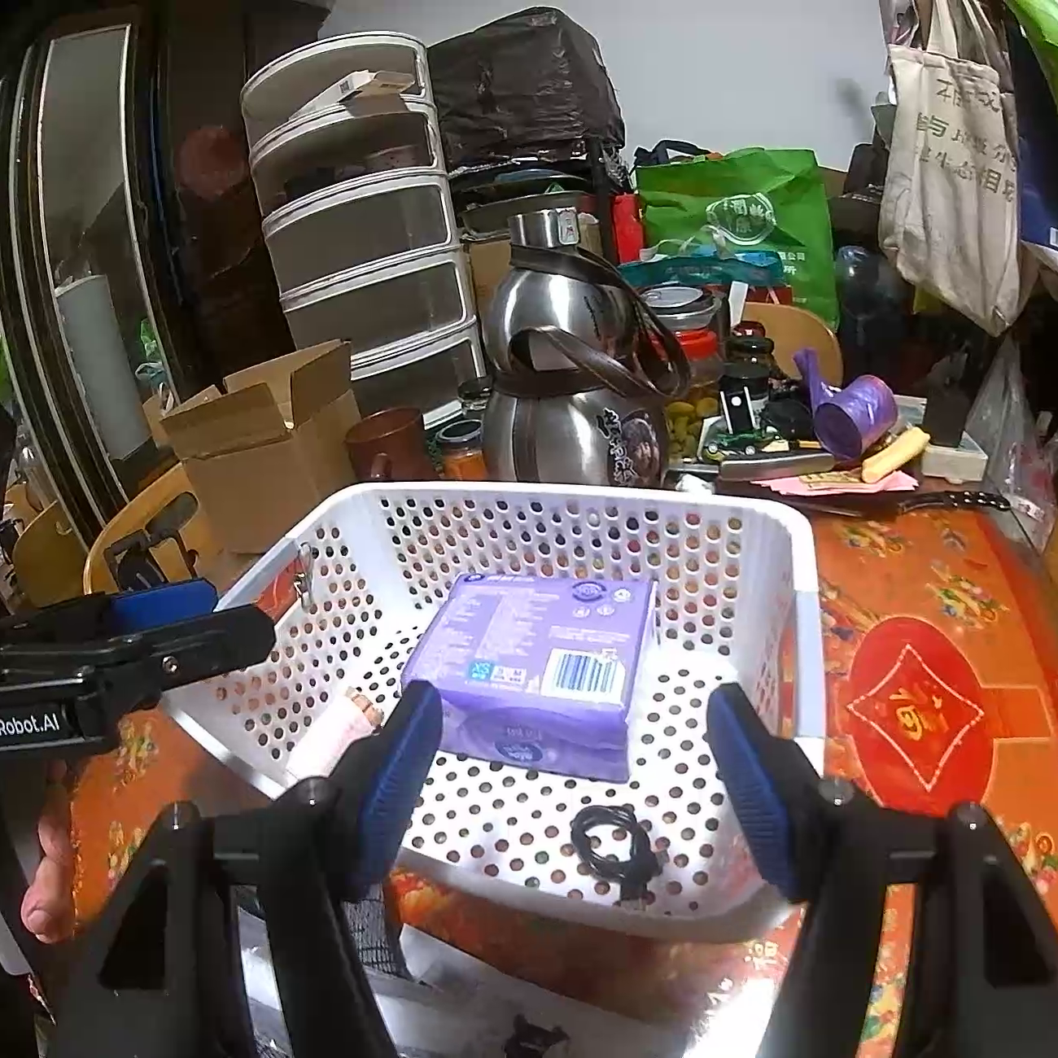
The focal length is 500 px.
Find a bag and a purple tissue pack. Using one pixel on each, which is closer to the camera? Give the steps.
Bag: pixel (753, 196), depth ≈ 69.7 cm
Purple tissue pack: pixel (531, 662), depth ≈ 23.8 cm
Compare the depths: 23.8 < 69.7
Closer to the camera: purple tissue pack
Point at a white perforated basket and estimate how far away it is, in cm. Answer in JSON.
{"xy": [731, 567], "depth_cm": 27.2}
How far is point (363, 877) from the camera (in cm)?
6.5
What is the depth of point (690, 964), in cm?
17.6
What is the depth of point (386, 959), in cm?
16.3
